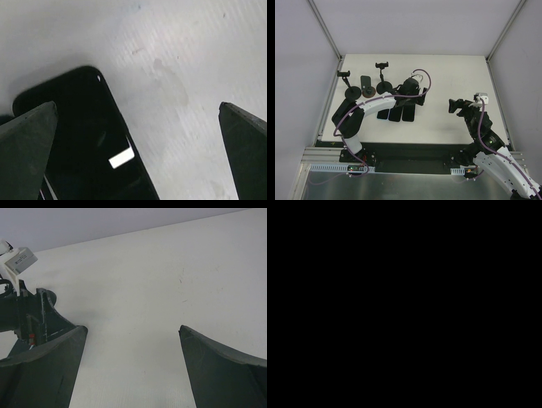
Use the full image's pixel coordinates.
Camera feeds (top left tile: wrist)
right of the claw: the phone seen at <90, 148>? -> No
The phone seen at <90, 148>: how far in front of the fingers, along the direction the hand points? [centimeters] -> About 1.4 cm
